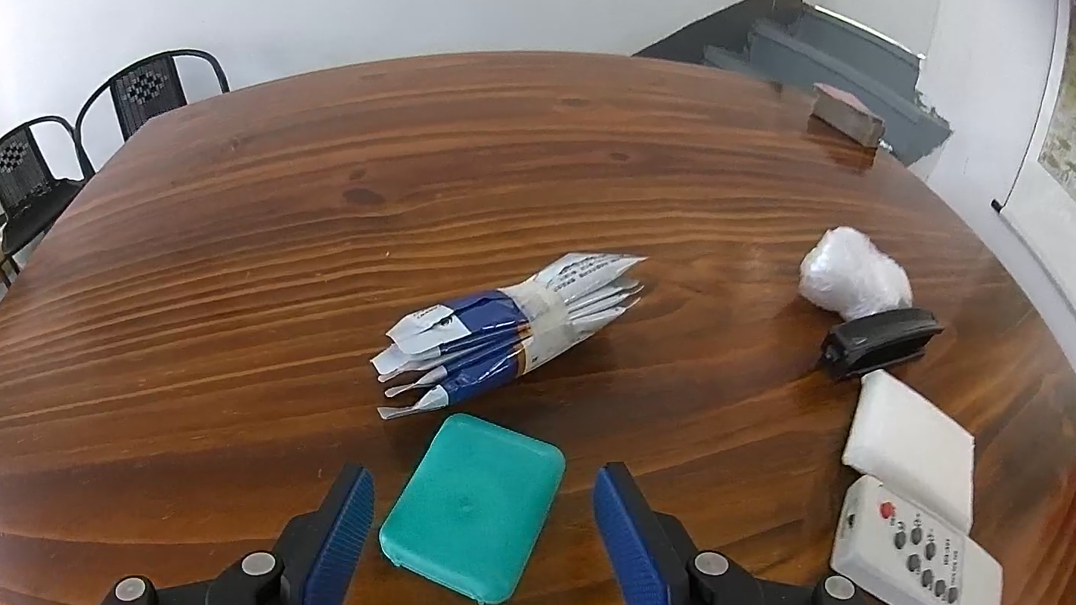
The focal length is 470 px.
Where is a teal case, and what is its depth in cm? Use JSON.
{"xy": [464, 525], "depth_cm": 11.9}
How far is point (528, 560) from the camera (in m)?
0.126
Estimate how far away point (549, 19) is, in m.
1.353
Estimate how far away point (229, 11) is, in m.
1.138
